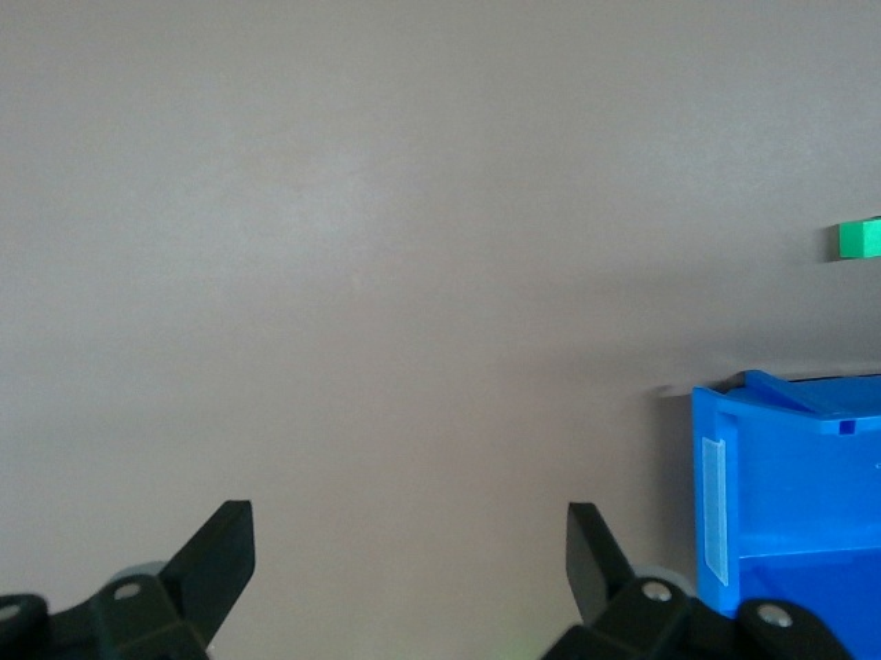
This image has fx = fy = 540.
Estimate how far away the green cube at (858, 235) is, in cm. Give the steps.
True size ≈ 3.6 cm
Edges: (858, 222), (858, 259)
Apparent size = 259 - 222 = 37 px
Distance = focal length * true size / apparent size = 540 * 3.6 / 37 = 52.5 cm
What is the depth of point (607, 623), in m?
0.094
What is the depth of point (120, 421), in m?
0.628
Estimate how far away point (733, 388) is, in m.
0.572
